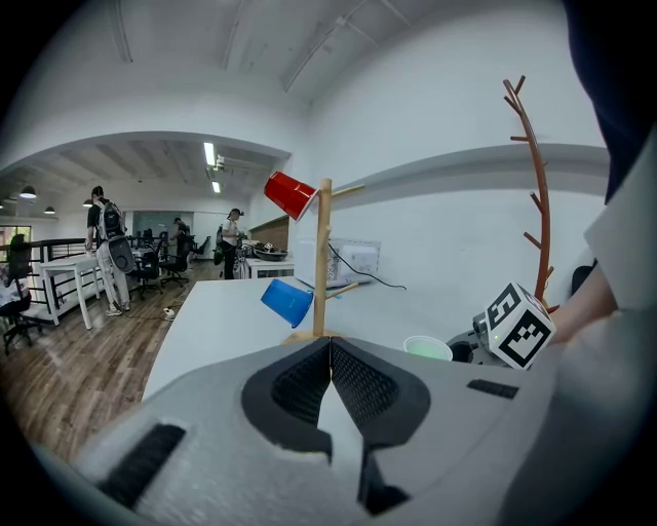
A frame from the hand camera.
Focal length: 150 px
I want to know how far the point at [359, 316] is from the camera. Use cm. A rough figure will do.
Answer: approximately 48 cm
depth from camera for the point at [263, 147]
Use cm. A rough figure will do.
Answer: approximately 160 cm
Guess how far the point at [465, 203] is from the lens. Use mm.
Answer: approximately 630 mm
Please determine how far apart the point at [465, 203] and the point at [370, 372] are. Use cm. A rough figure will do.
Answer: approximately 97 cm
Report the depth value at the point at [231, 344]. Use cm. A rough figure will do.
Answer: approximately 28 cm
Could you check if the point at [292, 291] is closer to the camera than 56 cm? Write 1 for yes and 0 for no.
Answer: 1
